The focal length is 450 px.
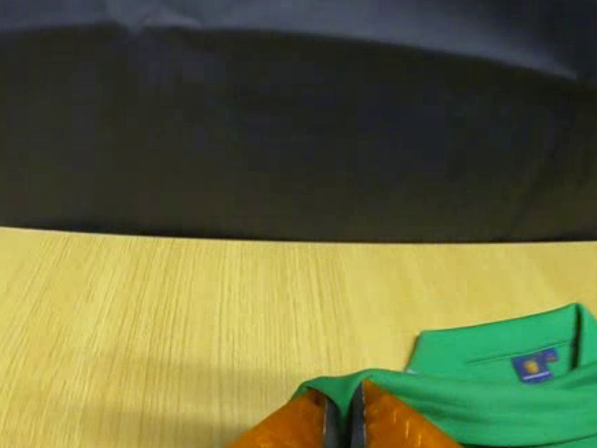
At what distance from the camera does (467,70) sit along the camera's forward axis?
0.789 ft

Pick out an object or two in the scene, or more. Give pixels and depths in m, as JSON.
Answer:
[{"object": "black cloth wall", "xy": [303, 95], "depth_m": 0.247}, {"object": "wooden table", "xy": [97, 355], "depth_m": 0.228}, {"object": "collar", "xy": [536, 355], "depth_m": 0.252}]

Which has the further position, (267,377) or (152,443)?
(267,377)

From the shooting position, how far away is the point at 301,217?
31.8cm

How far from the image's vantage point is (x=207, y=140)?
0.870 feet

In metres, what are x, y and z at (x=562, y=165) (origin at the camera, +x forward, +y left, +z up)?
(0.304, -0.211, 0.053)

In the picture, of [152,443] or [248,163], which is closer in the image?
[152,443]

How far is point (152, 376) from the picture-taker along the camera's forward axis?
22.3 centimetres

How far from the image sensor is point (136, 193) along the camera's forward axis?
0.291 meters

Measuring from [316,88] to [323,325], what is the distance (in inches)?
6.49

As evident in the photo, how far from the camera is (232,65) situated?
23.0 cm

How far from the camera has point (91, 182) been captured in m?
0.280

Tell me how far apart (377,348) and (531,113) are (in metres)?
0.210

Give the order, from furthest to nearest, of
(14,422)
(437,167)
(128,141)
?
(437,167) → (128,141) → (14,422)

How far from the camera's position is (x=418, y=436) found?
104mm

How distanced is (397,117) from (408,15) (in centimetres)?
7.4

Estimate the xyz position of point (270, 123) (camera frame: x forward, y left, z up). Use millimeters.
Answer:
(260, 18, 69)

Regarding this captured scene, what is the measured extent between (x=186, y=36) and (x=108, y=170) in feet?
0.379
